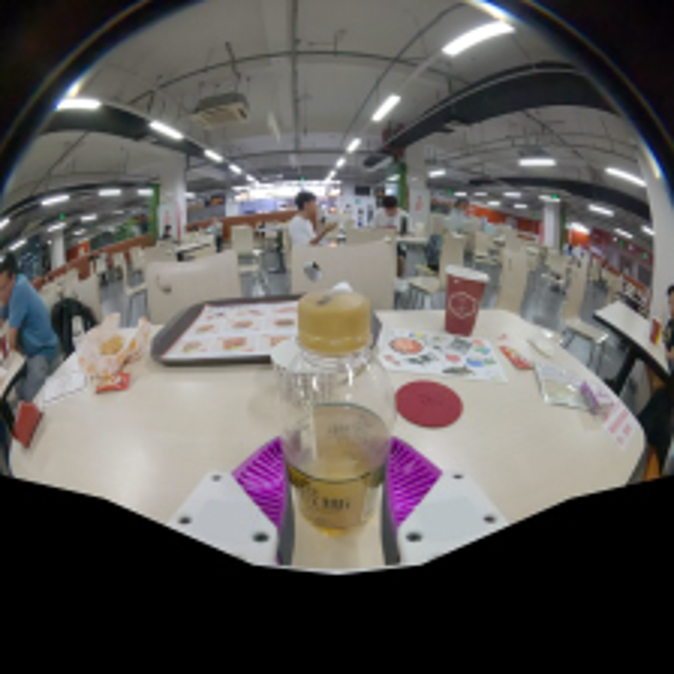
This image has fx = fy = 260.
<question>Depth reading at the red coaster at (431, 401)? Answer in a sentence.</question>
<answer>The red coaster at (431, 401) has a depth from the camera of 31.0 centimeters.</answer>
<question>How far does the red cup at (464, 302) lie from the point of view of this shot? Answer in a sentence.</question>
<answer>Along the camera's viewing axis, the red cup at (464, 302) is 44.8 centimeters out.</answer>
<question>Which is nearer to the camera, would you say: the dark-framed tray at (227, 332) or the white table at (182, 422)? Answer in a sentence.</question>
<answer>Of the dark-framed tray at (227, 332) and the white table at (182, 422), the one in front from the camera's view is the white table.</answer>
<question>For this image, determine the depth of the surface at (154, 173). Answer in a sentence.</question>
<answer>The surface at (154, 173) appears at a camera distance of 431.9 centimeters.</answer>
